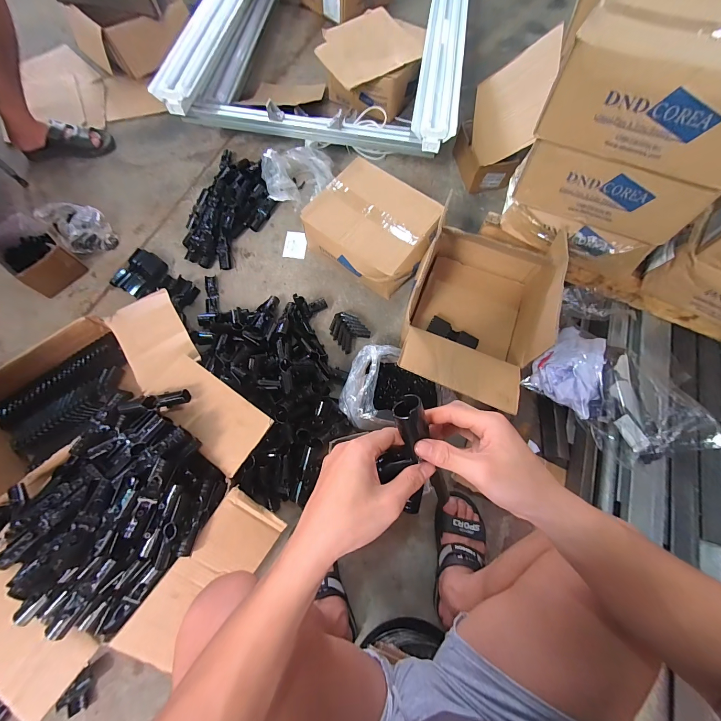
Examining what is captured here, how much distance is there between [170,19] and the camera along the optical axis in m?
1.09

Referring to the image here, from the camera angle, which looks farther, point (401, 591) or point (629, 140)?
point (401, 591)

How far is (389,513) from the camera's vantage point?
268 millimetres

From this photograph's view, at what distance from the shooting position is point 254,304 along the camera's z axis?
2.884 feet

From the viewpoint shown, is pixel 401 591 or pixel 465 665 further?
pixel 401 591

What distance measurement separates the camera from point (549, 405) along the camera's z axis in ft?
2.58

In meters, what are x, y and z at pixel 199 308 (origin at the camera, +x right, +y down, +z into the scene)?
(-0.453, -0.146, 0.871)

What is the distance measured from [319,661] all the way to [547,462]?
2.196ft

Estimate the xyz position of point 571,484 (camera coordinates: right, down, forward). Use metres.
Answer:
(0.505, 0.296, 0.740)

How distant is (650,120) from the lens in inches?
18.21

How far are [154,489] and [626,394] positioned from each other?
98.3 centimetres

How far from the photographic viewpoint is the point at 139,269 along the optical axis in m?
0.89

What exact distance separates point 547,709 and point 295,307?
2.680 feet

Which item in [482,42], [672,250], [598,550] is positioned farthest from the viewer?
[482,42]

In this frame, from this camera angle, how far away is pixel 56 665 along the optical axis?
50.4cm

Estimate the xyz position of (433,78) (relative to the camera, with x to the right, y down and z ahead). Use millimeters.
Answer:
(217, -837, 920)

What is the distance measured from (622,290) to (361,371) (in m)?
0.69

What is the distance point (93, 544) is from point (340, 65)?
4.700 ft

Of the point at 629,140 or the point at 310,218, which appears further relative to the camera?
the point at 310,218

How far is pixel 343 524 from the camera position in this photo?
25.5 cm

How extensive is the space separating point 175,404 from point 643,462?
98.9cm

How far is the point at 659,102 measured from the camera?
1.462 feet

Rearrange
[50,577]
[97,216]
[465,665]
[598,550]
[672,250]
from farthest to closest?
[97,216] → [672,250] → [50,577] → [465,665] → [598,550]
